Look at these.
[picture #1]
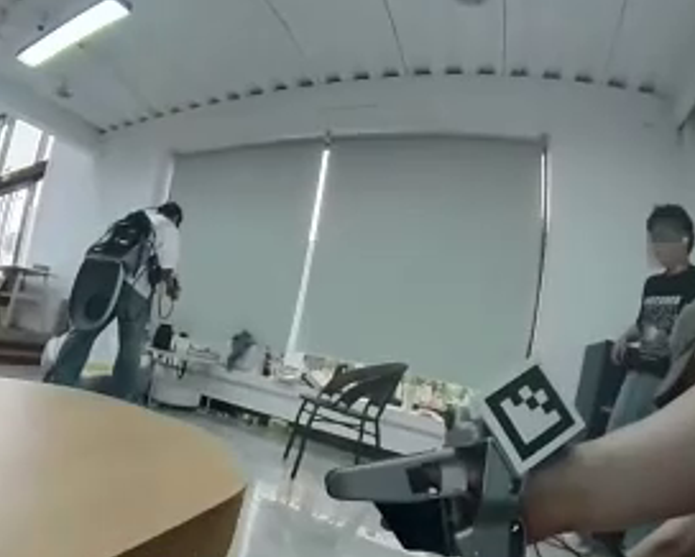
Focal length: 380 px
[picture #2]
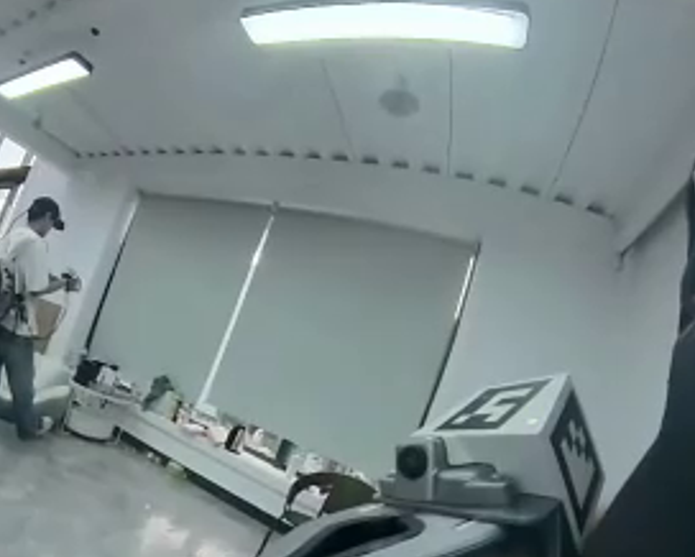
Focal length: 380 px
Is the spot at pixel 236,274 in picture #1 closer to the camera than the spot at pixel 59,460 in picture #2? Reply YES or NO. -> NO.
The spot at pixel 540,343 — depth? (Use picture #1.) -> 290 cm.
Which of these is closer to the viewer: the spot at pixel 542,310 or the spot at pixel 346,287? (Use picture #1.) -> The spot at pixel 542,310.
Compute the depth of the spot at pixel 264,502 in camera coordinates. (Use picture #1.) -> 139 cm.
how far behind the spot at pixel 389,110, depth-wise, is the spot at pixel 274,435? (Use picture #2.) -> 83 cm.
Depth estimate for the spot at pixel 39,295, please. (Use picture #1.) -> 387 cm.
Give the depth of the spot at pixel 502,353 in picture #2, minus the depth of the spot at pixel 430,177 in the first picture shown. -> -52 cm.
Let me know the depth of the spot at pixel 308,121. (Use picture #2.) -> 310 cm.
